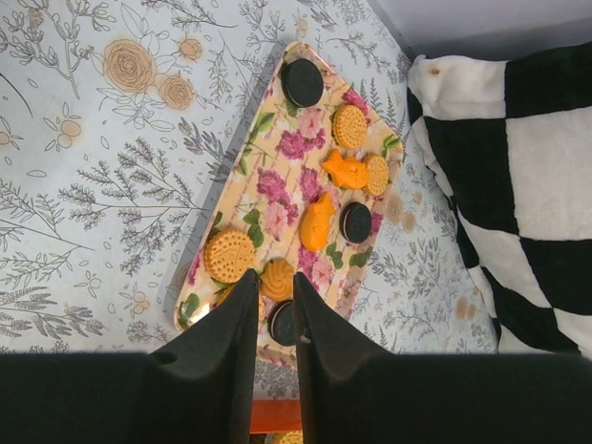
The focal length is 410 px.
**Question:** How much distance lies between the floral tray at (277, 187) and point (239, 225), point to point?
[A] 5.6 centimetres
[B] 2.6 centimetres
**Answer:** [A] 5.6 centimetres

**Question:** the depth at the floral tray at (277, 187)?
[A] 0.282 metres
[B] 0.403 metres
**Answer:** [B] 0.403 metres

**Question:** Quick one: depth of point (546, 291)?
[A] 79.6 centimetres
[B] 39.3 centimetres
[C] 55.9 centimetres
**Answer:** [C] 55.9 centimetres

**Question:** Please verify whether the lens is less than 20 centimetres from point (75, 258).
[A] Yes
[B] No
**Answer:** [B] No

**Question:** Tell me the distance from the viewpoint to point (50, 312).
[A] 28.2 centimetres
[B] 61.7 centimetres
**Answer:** [A] 28.2 centimetres

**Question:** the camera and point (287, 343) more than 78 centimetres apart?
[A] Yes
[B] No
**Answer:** [B] No

